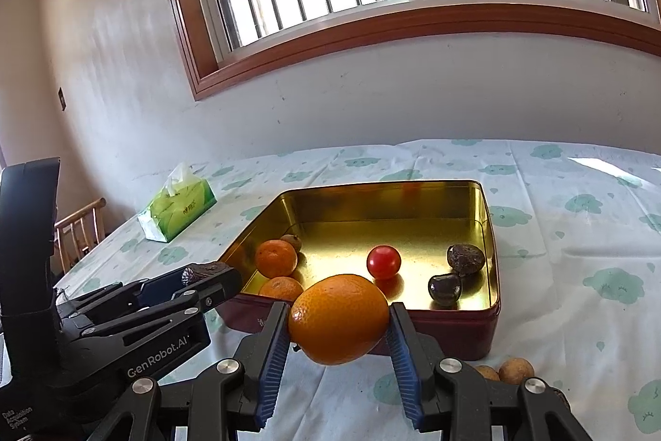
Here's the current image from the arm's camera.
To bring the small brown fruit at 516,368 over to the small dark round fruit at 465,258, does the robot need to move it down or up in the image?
up
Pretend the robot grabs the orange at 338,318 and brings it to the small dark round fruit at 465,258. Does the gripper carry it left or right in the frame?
right
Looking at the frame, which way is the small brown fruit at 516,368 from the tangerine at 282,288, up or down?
down
